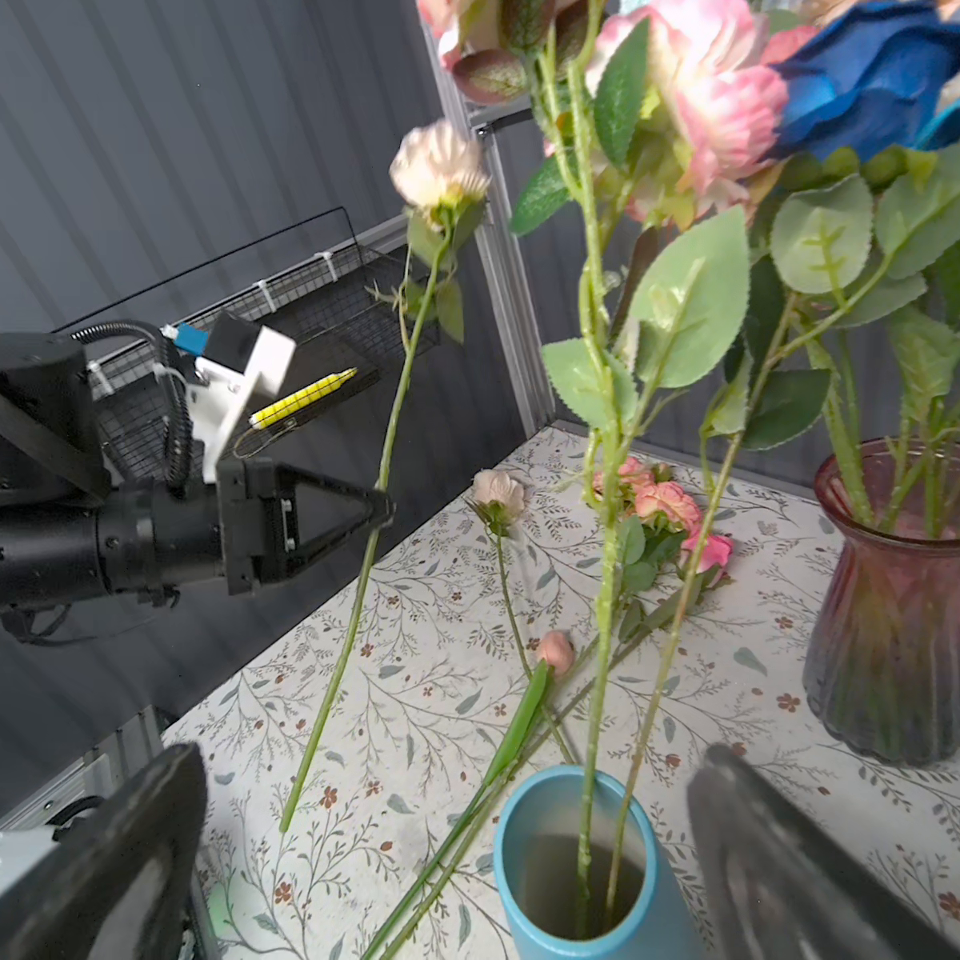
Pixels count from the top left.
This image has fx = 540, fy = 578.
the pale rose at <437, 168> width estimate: 6.3 cm
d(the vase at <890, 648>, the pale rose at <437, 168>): 41.5 cm
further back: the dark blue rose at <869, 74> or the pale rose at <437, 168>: the pale rose
